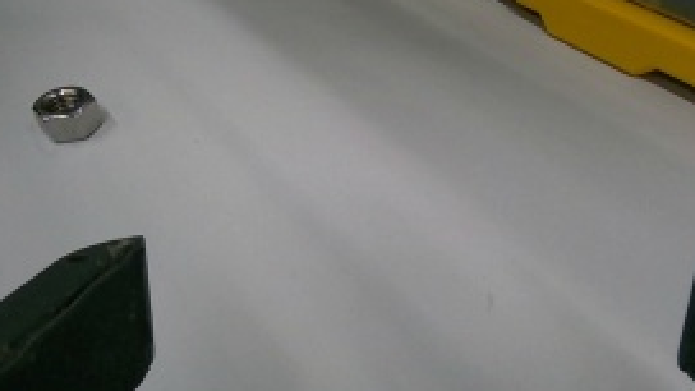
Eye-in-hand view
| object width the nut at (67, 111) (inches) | 0.9 |
